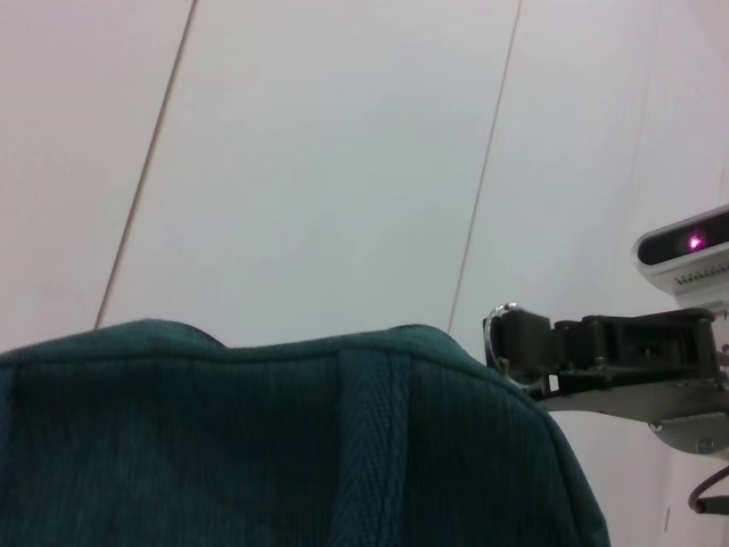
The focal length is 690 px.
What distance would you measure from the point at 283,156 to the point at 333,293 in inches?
5.01

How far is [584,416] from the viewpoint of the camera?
93.7 cm

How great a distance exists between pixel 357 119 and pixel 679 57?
71.1cm

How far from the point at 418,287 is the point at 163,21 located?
33.6 centimetres

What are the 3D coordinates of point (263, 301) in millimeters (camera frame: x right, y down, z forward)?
(-76, 20, 560)

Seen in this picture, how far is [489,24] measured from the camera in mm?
750

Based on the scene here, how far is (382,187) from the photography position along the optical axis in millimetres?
646

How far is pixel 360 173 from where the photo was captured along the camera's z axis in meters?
0.627

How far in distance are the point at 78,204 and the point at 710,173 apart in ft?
3.566

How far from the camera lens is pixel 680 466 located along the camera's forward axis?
117.7 cm

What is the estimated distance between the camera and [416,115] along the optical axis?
2.215 ft

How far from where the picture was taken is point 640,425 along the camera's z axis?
1.058 metres

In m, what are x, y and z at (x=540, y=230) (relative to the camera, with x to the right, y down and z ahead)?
(0.220, -0.055, 0.837)

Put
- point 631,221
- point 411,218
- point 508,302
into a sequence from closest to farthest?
point 411,218 < point 508,302 < point 631,221

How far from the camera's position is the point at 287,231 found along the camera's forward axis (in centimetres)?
57.3

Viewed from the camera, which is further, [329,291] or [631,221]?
[631,221]

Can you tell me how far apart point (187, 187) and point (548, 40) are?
0.523m

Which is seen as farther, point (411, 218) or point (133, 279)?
point (411, 218)

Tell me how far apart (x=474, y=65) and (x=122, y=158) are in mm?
409

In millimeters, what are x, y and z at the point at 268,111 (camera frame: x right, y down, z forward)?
(-71, -133, 556)

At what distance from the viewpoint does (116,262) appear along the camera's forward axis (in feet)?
1.574

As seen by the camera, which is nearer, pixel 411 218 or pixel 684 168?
pixel 411 218

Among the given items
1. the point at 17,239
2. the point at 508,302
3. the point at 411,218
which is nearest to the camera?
the point at 17,239
